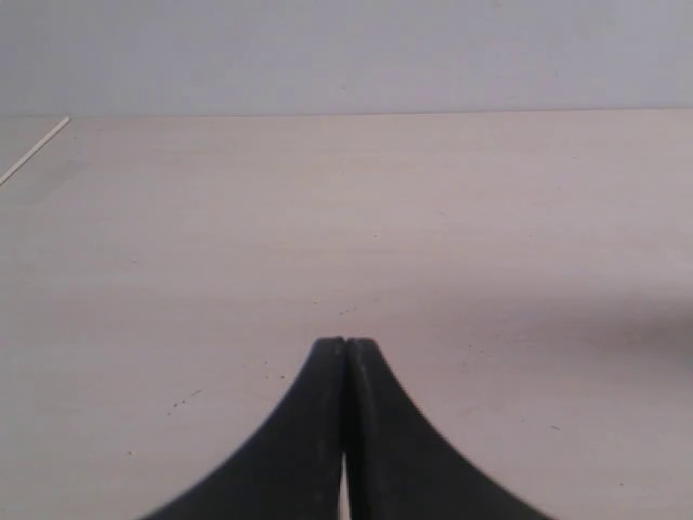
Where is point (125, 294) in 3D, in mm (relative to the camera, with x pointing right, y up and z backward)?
(-165, -44, -404)

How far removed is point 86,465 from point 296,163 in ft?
1.16

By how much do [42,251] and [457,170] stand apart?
388mm

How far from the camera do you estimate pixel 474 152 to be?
574 millimetres

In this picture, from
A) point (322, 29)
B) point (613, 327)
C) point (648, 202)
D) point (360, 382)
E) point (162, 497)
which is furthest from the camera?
point (322, 29)

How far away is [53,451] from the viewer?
30.0 centimetres

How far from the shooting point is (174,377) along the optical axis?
33.8cm

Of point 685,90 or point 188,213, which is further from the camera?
point 685,90

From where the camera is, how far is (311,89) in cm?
65.1

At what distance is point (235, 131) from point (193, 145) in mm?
55

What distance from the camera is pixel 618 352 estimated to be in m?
0.34

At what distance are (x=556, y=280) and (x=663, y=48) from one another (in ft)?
1.23

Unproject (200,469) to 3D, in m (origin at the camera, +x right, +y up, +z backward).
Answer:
(-0.076, -0.125, -0.287)

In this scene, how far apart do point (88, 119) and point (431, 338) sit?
0.54 m

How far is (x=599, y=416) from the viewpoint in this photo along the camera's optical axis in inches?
12.01

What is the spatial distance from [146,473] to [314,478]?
0.26 m

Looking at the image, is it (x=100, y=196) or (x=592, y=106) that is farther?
(x=592, y=106)

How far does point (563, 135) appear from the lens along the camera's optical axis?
23.55 inches

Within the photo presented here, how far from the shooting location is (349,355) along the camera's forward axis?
10.6cm

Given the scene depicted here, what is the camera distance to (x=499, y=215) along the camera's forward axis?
0.47 metres

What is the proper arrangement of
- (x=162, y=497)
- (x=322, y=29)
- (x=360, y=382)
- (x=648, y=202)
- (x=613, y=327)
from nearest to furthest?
(x=360, y=382)
(x=162, y=497)
(x=613, y=327)
(x=648, y=202)
(x=322, y=29)

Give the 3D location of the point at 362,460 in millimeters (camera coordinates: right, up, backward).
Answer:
(3, -33, -79)

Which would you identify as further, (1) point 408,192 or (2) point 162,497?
(1) point 408,192
